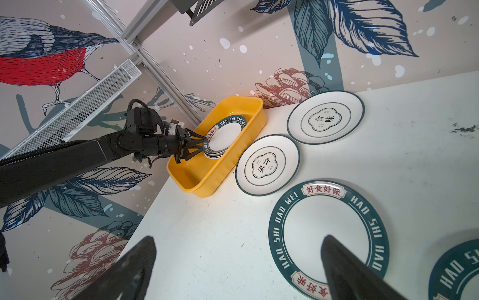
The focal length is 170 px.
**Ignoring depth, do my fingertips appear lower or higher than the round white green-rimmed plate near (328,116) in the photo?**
Lower.

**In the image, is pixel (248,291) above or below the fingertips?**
Below.

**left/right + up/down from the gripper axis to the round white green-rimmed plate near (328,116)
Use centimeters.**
Right: 23.7 cm, down: 4.1 cm.

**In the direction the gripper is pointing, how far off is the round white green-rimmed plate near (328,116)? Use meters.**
Approx. 0.359 m.

